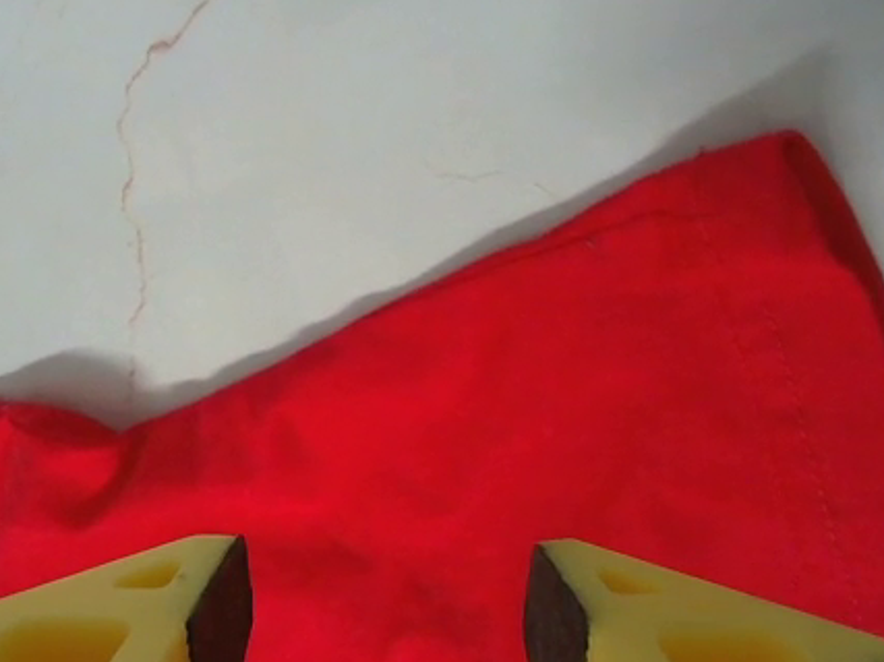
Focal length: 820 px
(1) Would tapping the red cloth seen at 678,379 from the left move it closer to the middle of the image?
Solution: No.
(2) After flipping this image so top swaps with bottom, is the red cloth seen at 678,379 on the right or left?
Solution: Right.
